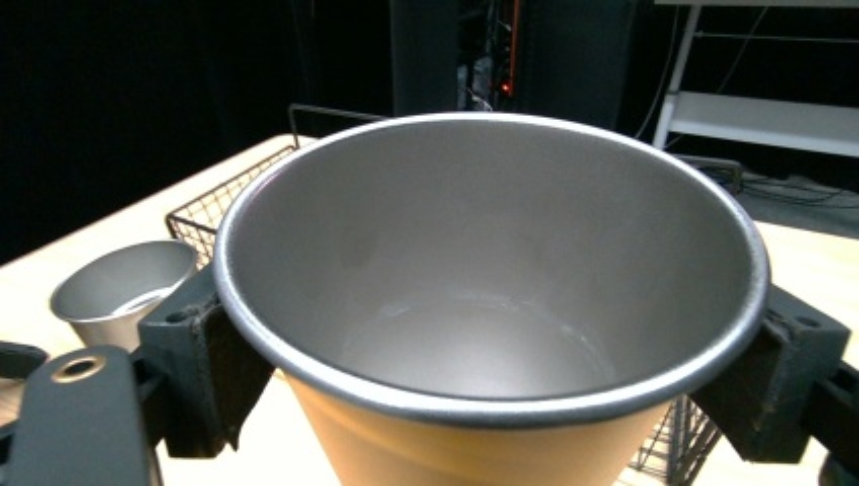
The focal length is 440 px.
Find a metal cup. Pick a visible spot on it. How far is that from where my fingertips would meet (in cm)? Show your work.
Where the fingertips would meet: at (463, 268), depth: about 11.2 cm
Metal cup: at (112, 292), depth: about 28.4 cm
Ahead = object depth - fingertip depth = 28.4 - 11.2 = 17.2 cm
Right of the fingertips: about -21.5 cm
Down from the fingertips: about 2.6 cm
Total distance = sqrt(ahead^2 + right^2 + down^2) = sqrt(17.2^2 + (-21.5)^2 + 2.6^2) = 27.7 cm
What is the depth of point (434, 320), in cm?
12.3
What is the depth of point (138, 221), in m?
0.48
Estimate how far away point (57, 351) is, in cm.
32.6
